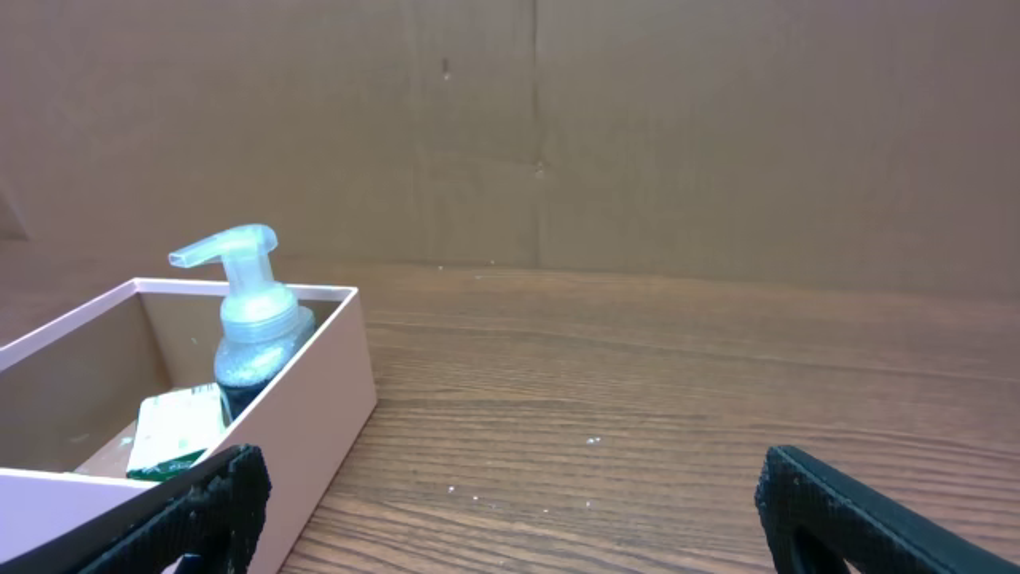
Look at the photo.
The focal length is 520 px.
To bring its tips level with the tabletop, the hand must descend 7.4 inches.
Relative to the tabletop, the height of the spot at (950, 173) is 5.0 inches.
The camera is 10.2 inches above the tabletop.
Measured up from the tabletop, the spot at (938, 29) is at 10.1 inches.
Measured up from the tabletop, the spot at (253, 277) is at 5.7 inches.
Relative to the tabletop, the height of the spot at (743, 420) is 0.0 inches.
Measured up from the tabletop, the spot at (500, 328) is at 0.0 inches.
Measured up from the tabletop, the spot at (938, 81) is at 8.4 inches.
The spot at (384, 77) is 8.9 inches above the tabletop.
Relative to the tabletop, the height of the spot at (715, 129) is 6.6 inches.
